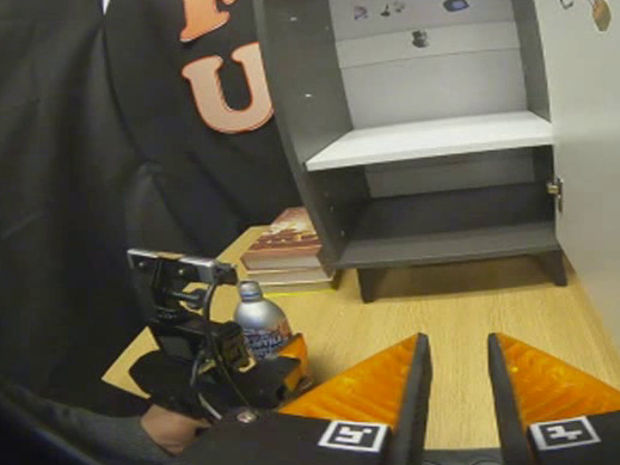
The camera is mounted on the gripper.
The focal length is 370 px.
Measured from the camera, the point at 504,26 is 60.0 centimetres away.
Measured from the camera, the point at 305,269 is 69.8 centimetres away.
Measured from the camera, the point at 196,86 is 95.9 centimetres away.
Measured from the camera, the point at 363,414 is 9.0 centimetres away.
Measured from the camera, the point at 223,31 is 87.6 centimetres away.
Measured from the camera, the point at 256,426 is 8.1 centimetres away.
